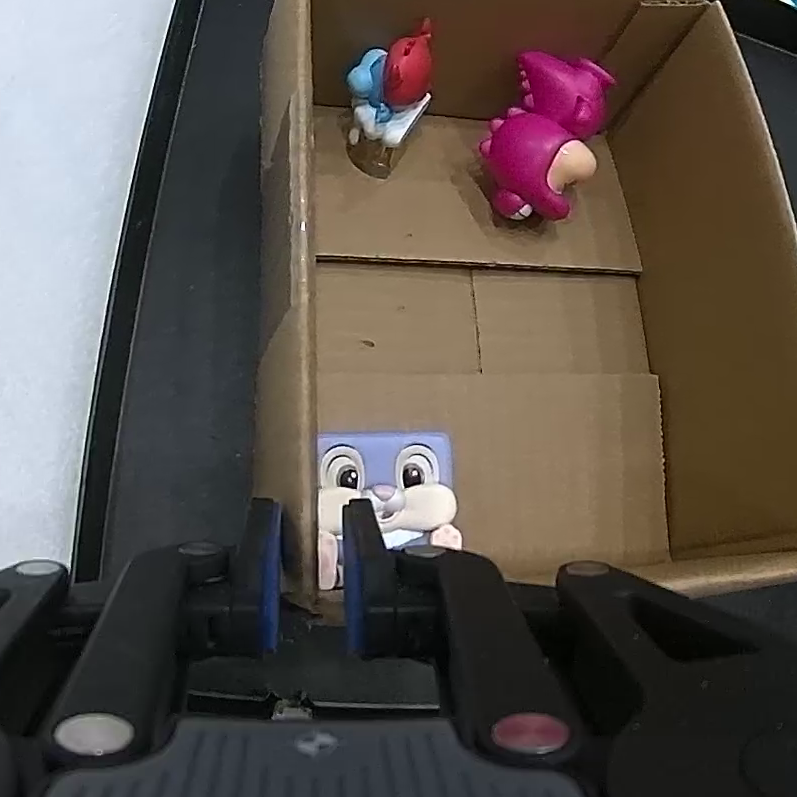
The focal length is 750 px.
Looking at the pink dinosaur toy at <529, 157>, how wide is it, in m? About 0.035 m, judging by the image.
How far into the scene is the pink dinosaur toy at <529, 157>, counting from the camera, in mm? The camera is 255 mm from the pink dinosaur toy at <529, 157>.
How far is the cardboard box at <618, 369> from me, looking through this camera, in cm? About 27.1 cm.
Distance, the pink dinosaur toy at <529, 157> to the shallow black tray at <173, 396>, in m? Somewhere around 0.153 m.
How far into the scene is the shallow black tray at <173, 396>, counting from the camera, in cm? I'd say 25.8 cm.
